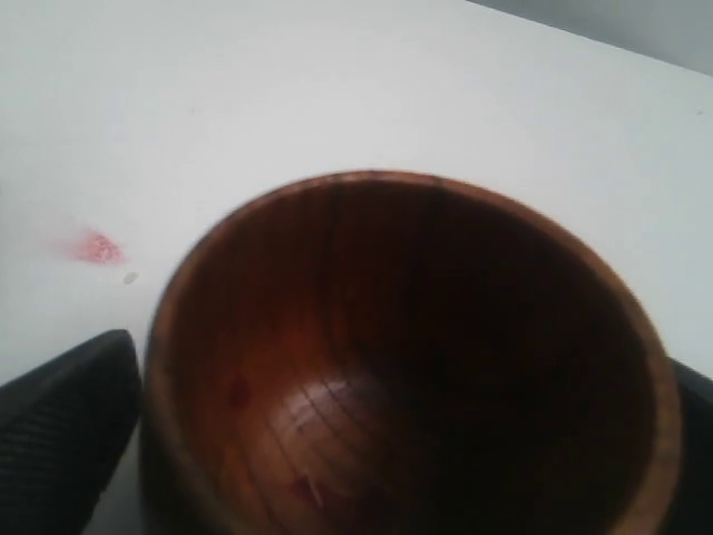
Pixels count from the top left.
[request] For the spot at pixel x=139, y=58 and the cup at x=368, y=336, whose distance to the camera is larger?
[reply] the spot at pixel x=139, y=58
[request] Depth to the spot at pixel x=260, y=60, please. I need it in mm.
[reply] 278 millimeters
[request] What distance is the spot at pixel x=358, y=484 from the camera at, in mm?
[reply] 106 millimeters
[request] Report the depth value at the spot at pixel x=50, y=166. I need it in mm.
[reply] 203 millimeters
